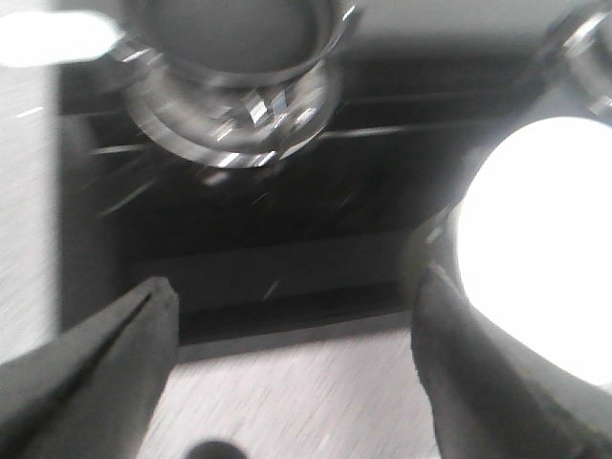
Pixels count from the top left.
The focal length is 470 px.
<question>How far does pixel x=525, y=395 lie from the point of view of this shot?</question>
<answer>69 mm</answer>
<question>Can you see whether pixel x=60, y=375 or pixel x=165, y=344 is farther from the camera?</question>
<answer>pixel x=165, y=344</answer>
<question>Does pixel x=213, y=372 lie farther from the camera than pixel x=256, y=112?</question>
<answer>no</answer>
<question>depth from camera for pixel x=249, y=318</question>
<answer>331 mm</answer>
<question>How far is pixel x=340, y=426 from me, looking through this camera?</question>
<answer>313 mm</answer>
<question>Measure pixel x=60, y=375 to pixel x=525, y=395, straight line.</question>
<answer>67 mm</answer>
